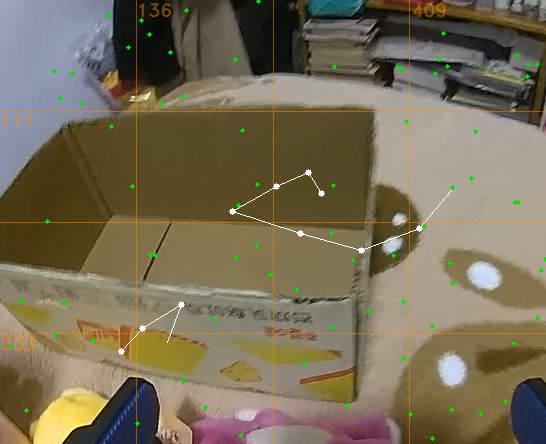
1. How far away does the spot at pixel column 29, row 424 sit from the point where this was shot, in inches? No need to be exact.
about 9 inches
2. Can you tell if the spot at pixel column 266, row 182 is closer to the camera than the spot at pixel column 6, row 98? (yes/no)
yes
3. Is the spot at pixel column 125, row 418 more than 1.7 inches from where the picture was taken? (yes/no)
yes
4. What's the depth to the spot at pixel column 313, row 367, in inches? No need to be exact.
about 8 inches
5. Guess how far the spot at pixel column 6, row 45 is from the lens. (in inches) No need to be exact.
about 37 inches
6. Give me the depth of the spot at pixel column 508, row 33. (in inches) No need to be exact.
about 36 inches
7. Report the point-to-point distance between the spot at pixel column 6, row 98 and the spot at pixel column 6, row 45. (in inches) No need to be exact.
about 6 inches
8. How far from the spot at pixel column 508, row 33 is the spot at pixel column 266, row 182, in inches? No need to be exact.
about 39 inches
